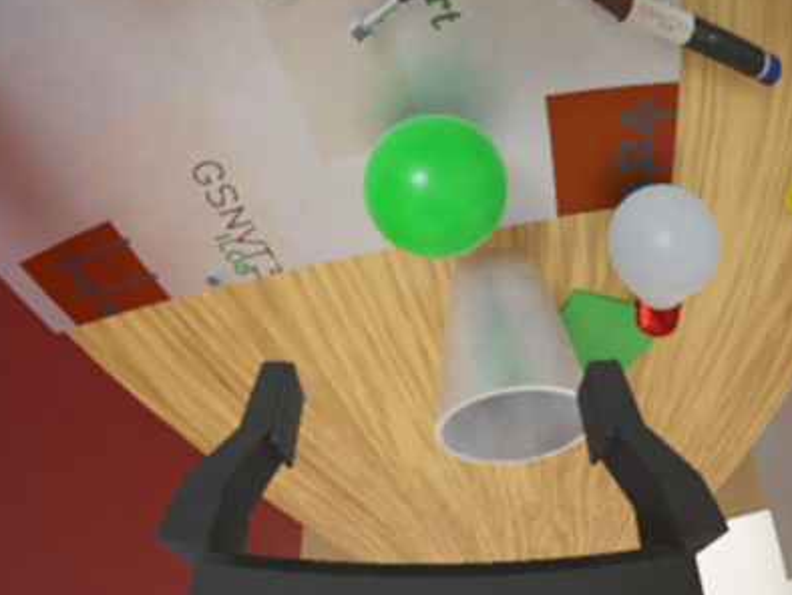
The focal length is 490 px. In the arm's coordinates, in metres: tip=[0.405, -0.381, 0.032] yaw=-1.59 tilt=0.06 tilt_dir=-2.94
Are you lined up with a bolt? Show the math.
Bolt: pixel (386, 9)
Going straight down, the gripper lands at: (435, 236)
Offset right in the picture ≈ -0.016 m
Offset up in the picture ≈ 0.067 m
Picture right, in the arm's axes = (cos(yaw), sin(yaw)) = (cos(-1.59), sin(-1.59)) = (-0.019, -1.000)
Picture up, in the arm's axes = (-sin(yaw), cos(yaw)) = (1.000, -0.019)
Move = offset right · picture right + offset up · picture up = -0.016 · (-0.019, -1.000) + 0.067 · (1.000, -0.019) = (0.067, 0.015) m
New position = tip + move = (0.405, -0.381) + (0.067, 0.015) = (0.472, -0.366) m
Distance to move = √(0.067² + 0.015²) = 0.069 m
Lined up (within 0.02 m)? 0.069 ≥ 0.02, so no
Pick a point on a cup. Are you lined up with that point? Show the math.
Cup: pixel (501, 356)
Going straight down, the gripper lands at: (435, 236)
Offset right in the picture ≈ 0.027 m
Offset up in the picture ≈ -0.047 m
Picture right, in the arm's axes = (cos(yaw), sin(yaw)) = (cos(-1.59), sin(-1.59)) = (-0.019, -1.000)
Picture up, in the arm's axes = (-sin(yaw), cos(yaw)) = (1.000, -0.019)
Move = offset right · picture right + offset up · picture up = 0.027 · (-0.019, -1.000) + (-0.047) · (1.000, -0.019) = (-0.048, -0.026) m
New position = tip + move = (0.405, -0.381) + (-0.048, -0.026) = (0.357, -0.407) m
Distance to move = √((-0.048)² + (-0.026)²) = 0.055 m
Lined up (within 0.02 m)? 0.055 ≥ 0.02, so no
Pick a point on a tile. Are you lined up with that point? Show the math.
Tile: pixel (604, 328)
Going straight down, the gripper lands at: (435, 236)
Offset right in the picture ≈ 0.109 m
Offset up in the picture ≈ -0.117 m
Picture right, in the arm's axes = (cos(yaw), sin(yaw)) = (cos(-1.59), sin(-1.59)) = (-0.019, -1.000)
Picture up, in the arm's axes = (-sin(yaw), cos(yaw)) = (1.000, -0.019)
Move = offset right · picture right + offset up · picture up = 0.109 · (-0.019, -1.000) + (-0.117) · (1.000, -0.019) = (-0.119, -0.107) m
New position = tip + move = (0.405, -0.381) + (-0.119, -0.107) = (0.286, -0.488) m
Distance to move = √((-0.119)² + (-0.107)²) = 0.160 m
Lined up (within 0.02 m)? 0.160 ≥ 0.02, so no
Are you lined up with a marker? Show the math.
Marker: pixel (688, 31)
Going straight down, the gripper lands at: (435, 236)
Offset right in the picture ≈ 0.095 m
Offset up in the picture ≈ 0.071 m
Picture right, in the arm's axes = (cos(yaw), sin(yaw)) = (cos(-1.59), sin(-1.59)) = (-0.019, -1.000)
Picture up, in the arm's axes = (-sin(yaw), cos(yaw)) = (1.000, -0.019)
Move = offset right · picture right + offset up · picture up = 0.095 · (-0.019, -1.000) + 0.071 · (1.000, -0.019) = (0.069, -0.096) m
New position = tip + move = (0.405, -0.381) + (0.069, -0.096) = (0.474, -0.477) m
Distance to move = √(0.069² + (-0.096)²) = 0.118 m
Lined up (within 0.02 m)? 0.118 ≥ 0.02, so no
